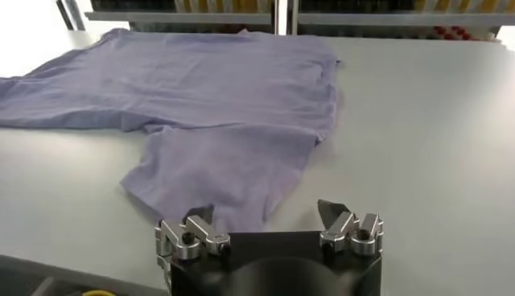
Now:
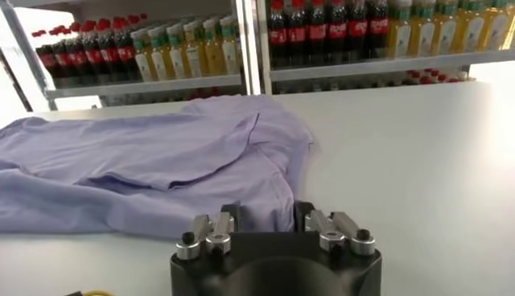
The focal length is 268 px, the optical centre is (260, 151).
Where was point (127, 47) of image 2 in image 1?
out of view
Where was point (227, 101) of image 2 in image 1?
[264, 38]
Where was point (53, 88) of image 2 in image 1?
[91, 10]
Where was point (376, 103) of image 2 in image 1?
[389, 52]
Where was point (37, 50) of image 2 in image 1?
out of view
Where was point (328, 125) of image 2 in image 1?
[347, 65]
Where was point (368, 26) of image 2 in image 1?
out of view
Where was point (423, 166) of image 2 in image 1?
[411, 100]
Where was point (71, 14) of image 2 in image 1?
out of view
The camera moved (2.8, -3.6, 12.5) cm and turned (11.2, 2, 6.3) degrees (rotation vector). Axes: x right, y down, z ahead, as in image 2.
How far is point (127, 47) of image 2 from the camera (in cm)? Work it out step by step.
In image 1: out of view, so can't triangulate
Depth ≈ 105.9 cm
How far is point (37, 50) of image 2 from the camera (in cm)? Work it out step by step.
In image 1: out of view, so can't triangulate
Depth ≈ 110.3 cm
